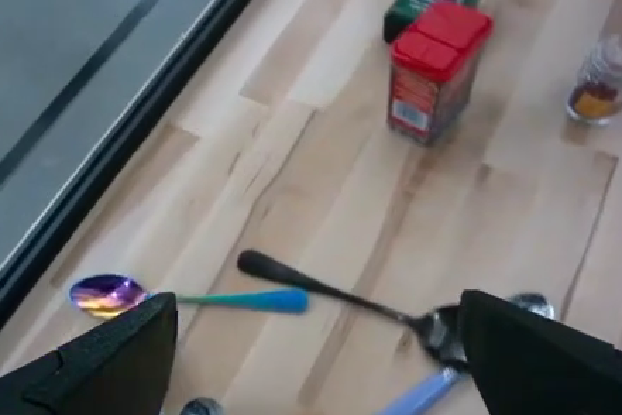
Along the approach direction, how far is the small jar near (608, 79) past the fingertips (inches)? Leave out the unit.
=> 9.4
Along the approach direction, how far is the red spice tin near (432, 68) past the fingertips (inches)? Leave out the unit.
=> 8.7
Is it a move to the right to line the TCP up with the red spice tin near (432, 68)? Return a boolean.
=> true
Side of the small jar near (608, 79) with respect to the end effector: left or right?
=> right
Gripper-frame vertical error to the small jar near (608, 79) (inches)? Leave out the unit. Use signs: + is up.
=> 1.8
